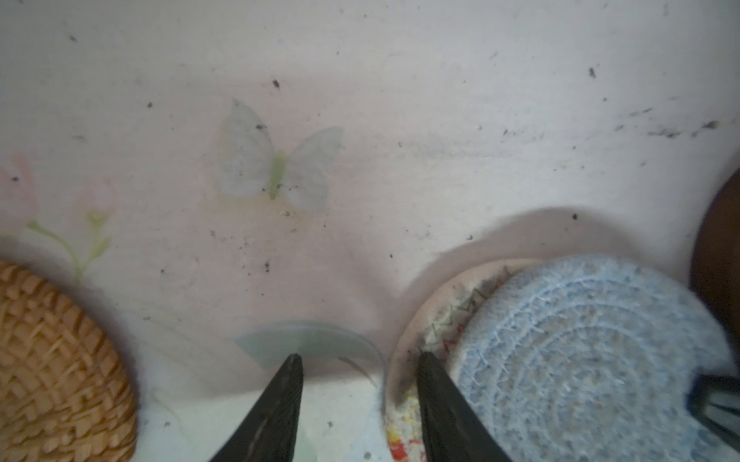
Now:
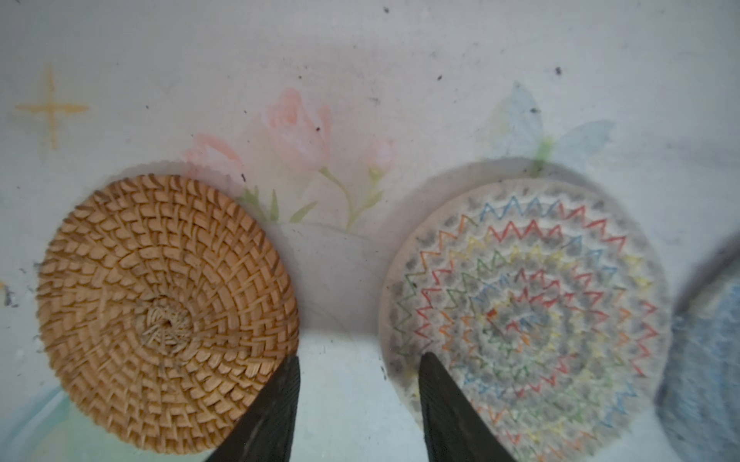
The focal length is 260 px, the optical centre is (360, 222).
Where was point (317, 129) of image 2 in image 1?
[15, 180]
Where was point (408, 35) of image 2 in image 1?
[104, 63]
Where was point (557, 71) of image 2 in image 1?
[275, 83]
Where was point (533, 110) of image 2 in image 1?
[259, 126]
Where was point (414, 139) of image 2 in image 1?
[134, 174]
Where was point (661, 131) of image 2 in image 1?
[389, 131]
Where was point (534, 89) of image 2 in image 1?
[255, 104]
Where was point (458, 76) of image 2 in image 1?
[170, 100]
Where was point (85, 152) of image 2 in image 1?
out of view
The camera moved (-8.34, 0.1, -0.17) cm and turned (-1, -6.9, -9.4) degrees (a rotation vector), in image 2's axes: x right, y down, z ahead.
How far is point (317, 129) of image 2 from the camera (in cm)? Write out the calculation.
Same point in image 1: (15, 180)
Lens distortion: small
Without the rotation = (15, 180) rotated by (1, 6.9, 9.4) degrees = (98, 135)
Disparity in x = 98 - 317 = -219 px
Pixels from centre = 98 - 360 = -262 px
Depth = (focal length · move right - pixels from centre · move ahead) / disparity = (260 · (-8.34) - (-262) · (-0.17)) / (-219) = (-2168.4 - 44.54) / (-219) = -2212.94 / (-219) = 10.1 cm
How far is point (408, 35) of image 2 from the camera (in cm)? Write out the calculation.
Same point in image 1: (104, 63)
Lens distortion: small, but non-square pixels can throw off triangulation
Estimated depth ≈ 9.7 cm
